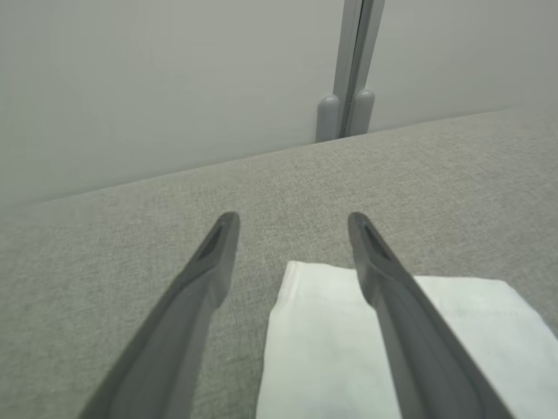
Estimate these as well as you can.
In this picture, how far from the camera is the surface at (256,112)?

Approximately 46.3 cm

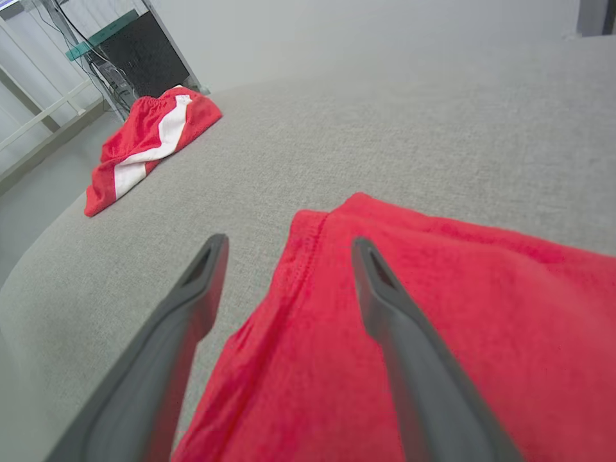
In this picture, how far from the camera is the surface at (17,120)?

Approximately 236.6 cm

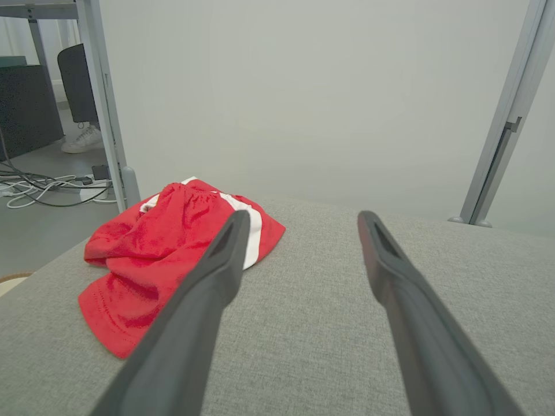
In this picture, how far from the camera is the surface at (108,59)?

Approximately 78.5 cm

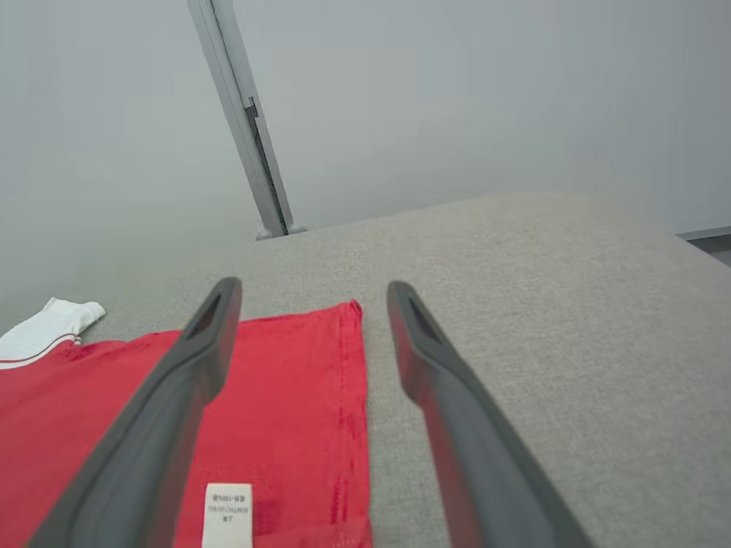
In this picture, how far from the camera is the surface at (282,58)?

Approximately 59.5 cm

